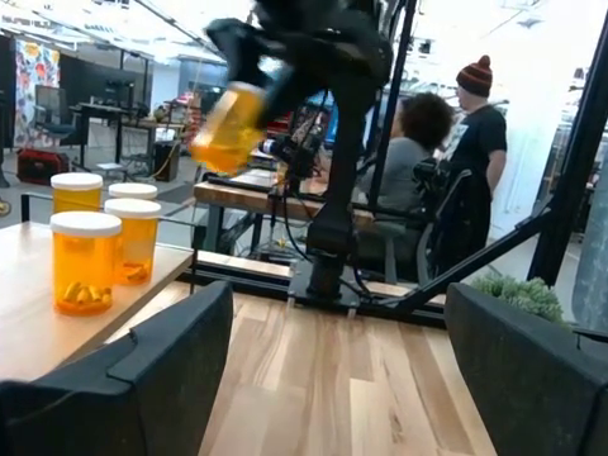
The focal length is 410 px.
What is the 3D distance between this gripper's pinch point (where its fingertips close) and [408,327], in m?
0.61

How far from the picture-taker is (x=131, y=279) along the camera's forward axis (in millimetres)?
344

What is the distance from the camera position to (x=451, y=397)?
19.90 inches

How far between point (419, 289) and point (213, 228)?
132.4 centimetres

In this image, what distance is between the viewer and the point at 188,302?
90 mm

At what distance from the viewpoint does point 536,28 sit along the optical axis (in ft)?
13.19

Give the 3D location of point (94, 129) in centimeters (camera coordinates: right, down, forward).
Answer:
(-235.0, -110.1, 461.8)

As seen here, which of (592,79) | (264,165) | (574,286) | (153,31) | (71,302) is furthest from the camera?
(153,31)

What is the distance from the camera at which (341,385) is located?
49.4cm

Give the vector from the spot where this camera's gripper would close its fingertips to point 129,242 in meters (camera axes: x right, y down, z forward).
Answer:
(-0.155, -0.008, 0.229)

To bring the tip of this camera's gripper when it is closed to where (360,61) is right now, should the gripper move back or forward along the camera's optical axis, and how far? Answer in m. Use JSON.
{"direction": "forward", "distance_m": 0.281}

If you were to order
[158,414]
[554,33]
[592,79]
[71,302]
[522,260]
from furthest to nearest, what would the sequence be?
[554,33]
[522,260]
[592,79]
[71,302]
[158,414]

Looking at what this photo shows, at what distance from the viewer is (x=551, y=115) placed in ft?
12.62

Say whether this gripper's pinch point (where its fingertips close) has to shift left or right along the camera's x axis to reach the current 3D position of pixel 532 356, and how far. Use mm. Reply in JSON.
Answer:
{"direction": "right", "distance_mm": 29}

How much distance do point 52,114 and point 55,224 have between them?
5.02m

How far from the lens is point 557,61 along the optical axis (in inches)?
151.11

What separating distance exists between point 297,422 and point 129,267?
231mm

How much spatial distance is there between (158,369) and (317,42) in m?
0.37

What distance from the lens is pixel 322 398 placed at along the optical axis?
467 millimetres

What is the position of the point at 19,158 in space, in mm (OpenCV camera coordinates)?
(-2689, -653, 3891)

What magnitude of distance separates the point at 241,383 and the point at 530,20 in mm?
4870

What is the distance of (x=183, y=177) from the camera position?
4886 millimetres

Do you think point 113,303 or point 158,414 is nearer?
point 158,414

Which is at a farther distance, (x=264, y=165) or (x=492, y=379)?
(x=264, y=165)

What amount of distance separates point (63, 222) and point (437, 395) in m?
0.45

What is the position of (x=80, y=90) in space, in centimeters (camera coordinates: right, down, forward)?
(-245.6, -151.0, 452.2)

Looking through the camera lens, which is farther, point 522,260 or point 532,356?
point 522,260
